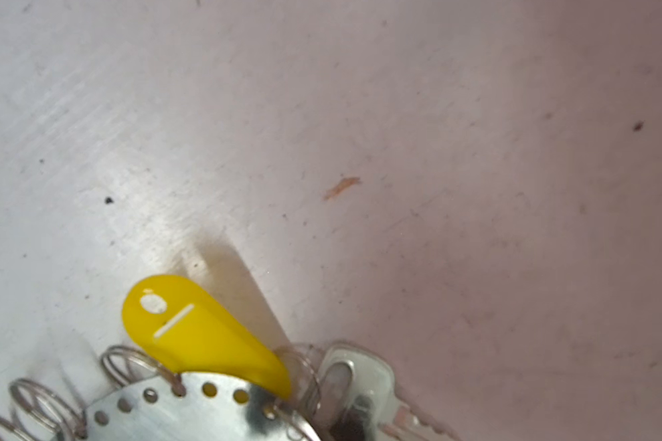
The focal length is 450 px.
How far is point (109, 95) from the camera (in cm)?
11.2
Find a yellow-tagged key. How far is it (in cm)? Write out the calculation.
Position in the image: (181, 325)
Endpoints: (132, 288), (268, 390)
Size in the image = sqrt((268 - 132)^2 + (390 - 288)^2) = 170 px
Actual size ≈ 4.1 cm
Depth = focal length * actual size / size in the image = 450 * 4.1 / 170 = 10.9 cm
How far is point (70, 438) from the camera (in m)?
0.13
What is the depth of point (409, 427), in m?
0.12
